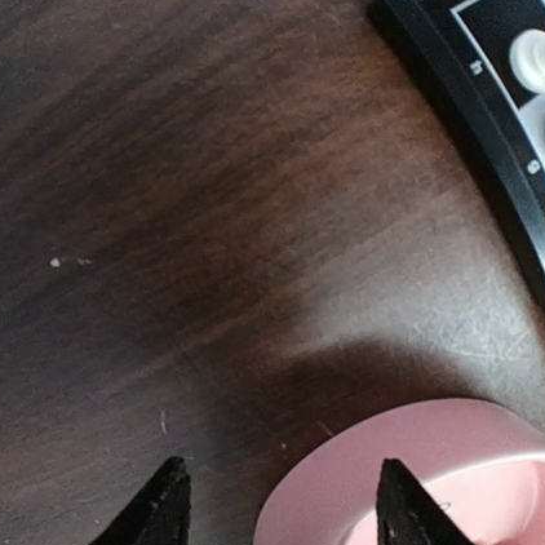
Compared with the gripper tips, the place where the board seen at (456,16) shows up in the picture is higher.
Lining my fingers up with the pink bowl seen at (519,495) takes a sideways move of 92 millimeters to the right.
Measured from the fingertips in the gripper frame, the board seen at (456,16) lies 45 millimeters to the right, 104 millimeters up and 52 millimeters forward.
